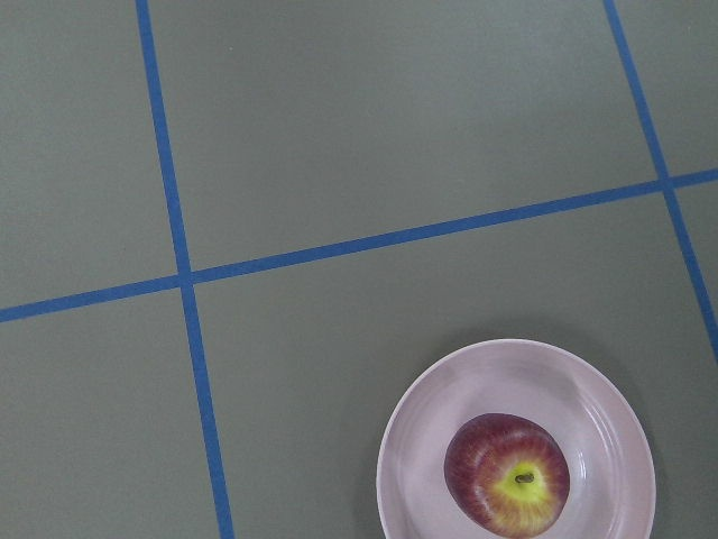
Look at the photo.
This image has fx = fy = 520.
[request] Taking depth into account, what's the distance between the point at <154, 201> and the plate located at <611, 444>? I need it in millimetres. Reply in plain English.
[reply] About 396 mm apart.
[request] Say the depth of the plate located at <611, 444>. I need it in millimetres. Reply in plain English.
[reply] 384 mm.
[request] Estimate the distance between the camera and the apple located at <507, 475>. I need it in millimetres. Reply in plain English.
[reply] Depth: 322 mm.
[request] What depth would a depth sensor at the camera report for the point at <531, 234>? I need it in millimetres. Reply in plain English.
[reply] It's 422 mm away.
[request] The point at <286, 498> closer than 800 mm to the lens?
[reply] yes
